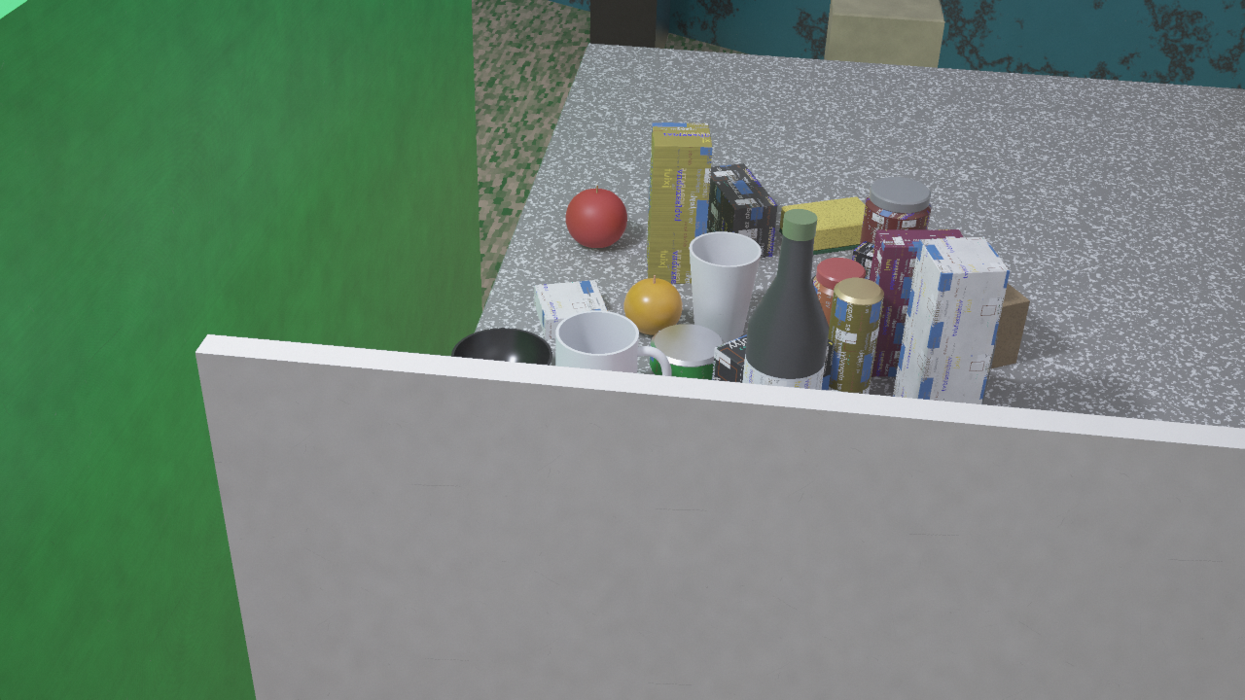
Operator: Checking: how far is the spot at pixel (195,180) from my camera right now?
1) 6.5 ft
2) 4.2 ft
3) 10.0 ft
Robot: 2
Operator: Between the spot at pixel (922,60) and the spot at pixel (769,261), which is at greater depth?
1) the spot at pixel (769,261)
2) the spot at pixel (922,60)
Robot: 2
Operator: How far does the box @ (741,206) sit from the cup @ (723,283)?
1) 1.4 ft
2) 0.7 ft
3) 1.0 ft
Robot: 2
